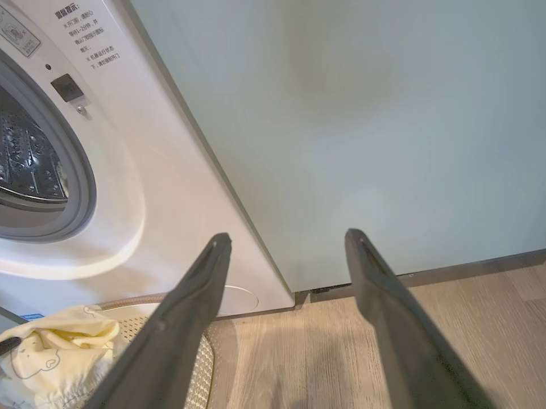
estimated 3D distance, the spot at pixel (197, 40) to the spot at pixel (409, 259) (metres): 0.40
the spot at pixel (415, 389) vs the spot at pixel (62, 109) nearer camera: spot at pixel (415, 389)
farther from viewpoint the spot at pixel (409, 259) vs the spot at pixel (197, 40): spot at pixel (409, 259)
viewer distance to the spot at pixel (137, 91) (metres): 0.25
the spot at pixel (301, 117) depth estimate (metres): 0.26
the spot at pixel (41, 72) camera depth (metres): 0.26
